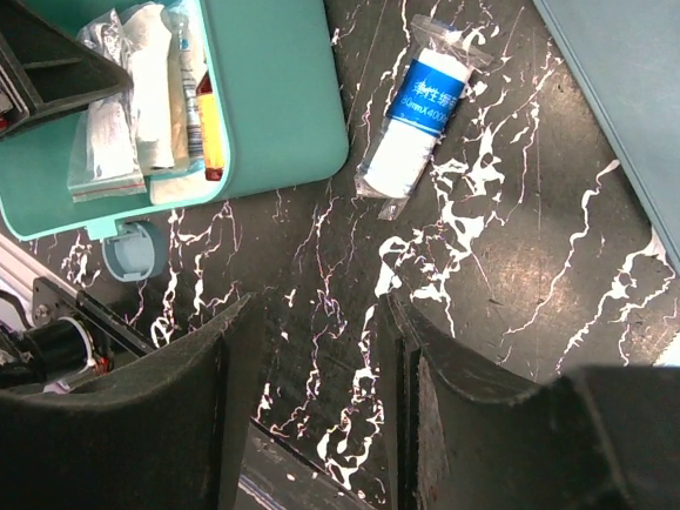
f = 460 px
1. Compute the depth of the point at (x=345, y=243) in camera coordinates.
331 millimeters
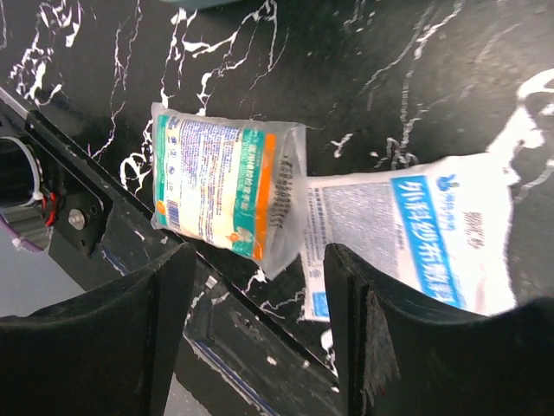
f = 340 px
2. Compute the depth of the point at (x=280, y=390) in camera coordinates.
264 millimeters
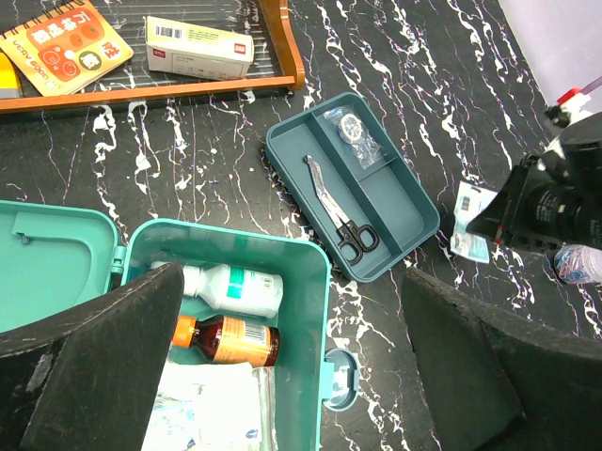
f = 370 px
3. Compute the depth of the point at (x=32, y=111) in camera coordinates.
379 millimeters
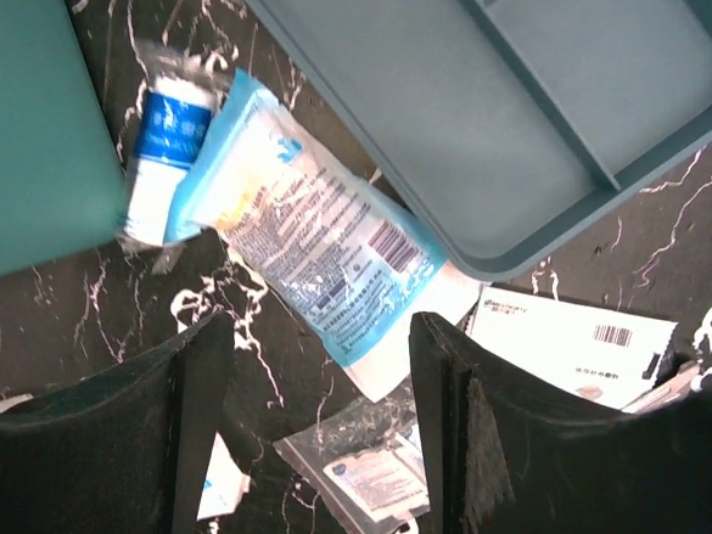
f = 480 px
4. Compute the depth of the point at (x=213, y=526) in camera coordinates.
316 millimeters
